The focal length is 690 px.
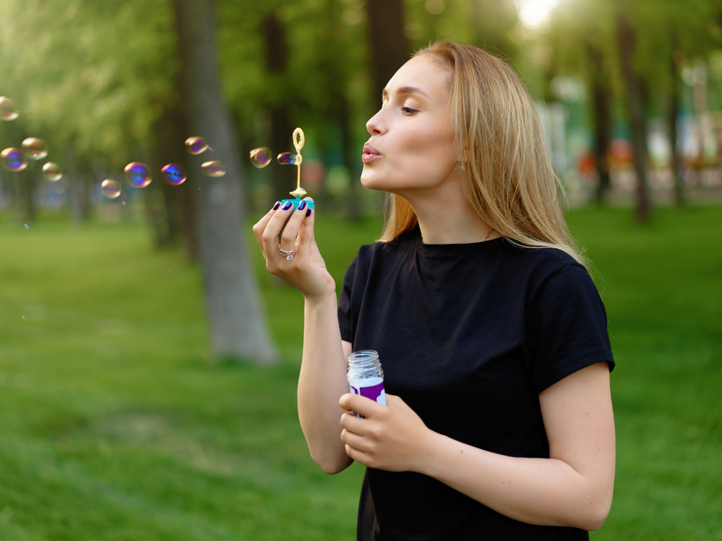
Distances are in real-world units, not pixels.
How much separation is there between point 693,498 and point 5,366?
7.80 metres

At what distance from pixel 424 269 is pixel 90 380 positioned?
7098mm

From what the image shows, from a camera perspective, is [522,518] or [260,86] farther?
[260,86]

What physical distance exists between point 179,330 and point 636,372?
7451mm

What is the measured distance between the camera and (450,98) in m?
1.78

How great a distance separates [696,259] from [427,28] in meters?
7.70

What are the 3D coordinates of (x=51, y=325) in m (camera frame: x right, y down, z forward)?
(-5.47, 0.97, 12.22)

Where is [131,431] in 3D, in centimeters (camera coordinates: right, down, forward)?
(-208, 146, 626)

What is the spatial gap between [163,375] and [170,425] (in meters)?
1.86

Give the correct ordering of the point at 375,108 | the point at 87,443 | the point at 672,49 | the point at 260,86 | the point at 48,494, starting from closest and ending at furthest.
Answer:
the point at 48,494, the point at 87,443, the point at 672,49, the point at 375,108, the point at 260,86

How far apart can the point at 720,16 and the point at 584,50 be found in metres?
13.0

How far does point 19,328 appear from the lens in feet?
38.4

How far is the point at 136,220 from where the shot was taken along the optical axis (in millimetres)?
41600

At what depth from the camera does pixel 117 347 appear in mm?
10041

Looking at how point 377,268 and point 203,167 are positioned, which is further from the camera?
point 203,167

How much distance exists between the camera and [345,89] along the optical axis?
54.3 ft

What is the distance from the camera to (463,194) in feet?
6.15

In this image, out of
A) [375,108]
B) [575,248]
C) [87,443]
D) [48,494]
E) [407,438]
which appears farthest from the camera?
[375,108]

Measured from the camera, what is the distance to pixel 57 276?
2013cm

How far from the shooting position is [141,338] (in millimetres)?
10885

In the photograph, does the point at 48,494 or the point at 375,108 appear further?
the point at 375,108

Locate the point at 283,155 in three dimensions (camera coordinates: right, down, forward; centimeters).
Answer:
(-31, -45, 272)

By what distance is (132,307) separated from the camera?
46.7 feet
